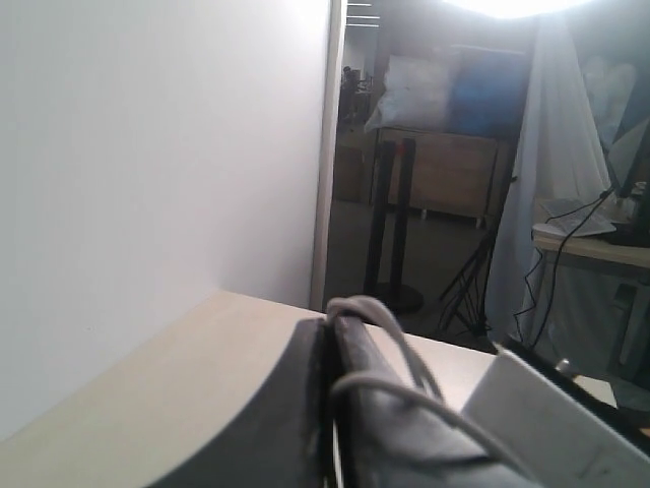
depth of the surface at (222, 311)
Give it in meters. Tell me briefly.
0.921 meters, roughly.
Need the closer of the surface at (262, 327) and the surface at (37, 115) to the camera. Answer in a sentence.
The surface at (37, 115) is the nearer one.
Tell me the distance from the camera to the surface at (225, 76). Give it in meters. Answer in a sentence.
The camera is 0.881 meters from the surface at (225, 76).
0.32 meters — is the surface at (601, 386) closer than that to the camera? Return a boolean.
False
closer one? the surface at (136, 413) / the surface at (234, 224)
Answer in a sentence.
The surface at (136, 413) is closer to the camera.
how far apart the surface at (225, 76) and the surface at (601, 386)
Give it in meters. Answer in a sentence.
My estimate is 0.795 meters.
